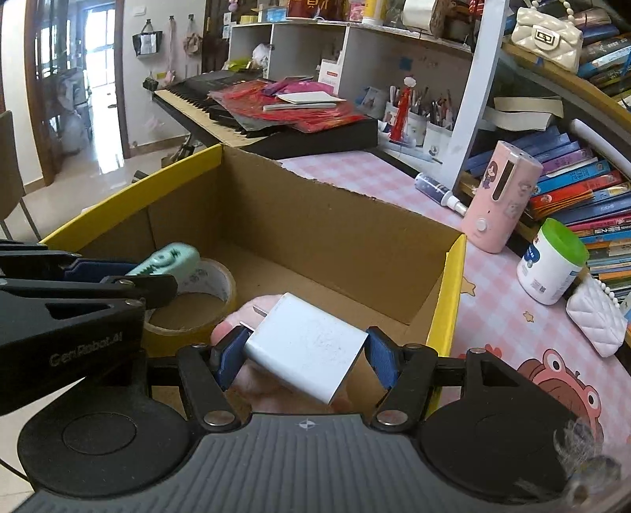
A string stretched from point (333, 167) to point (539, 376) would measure 48.7 centimetres.
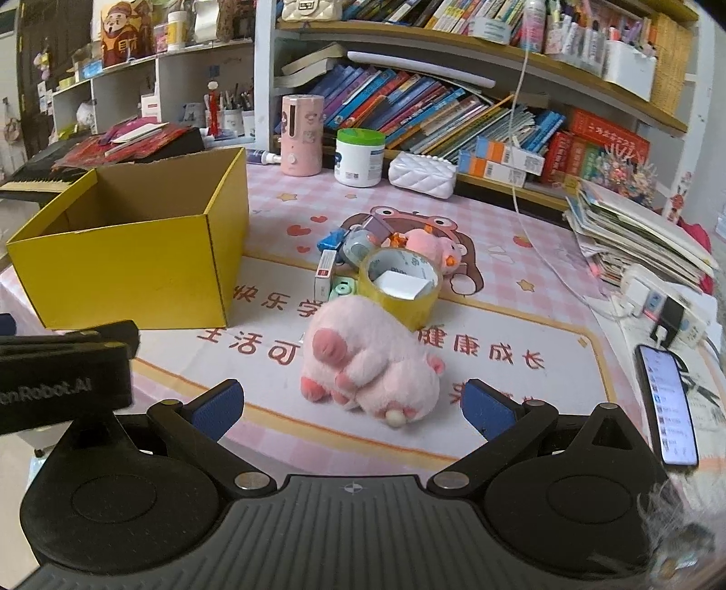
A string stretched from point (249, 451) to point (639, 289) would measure 53.2 centimetres.
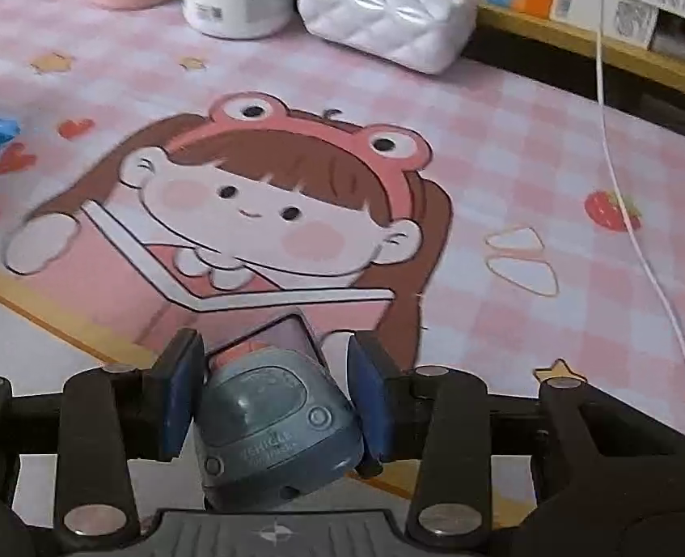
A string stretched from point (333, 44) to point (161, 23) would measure 15.0 centimetres.
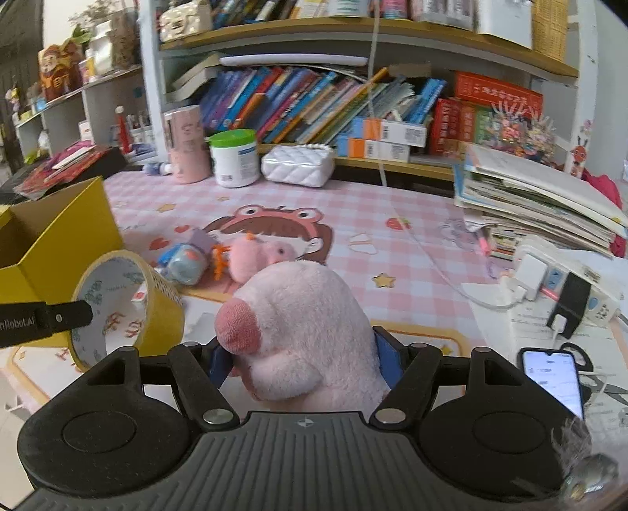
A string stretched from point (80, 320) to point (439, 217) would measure 49.5 centimetres.
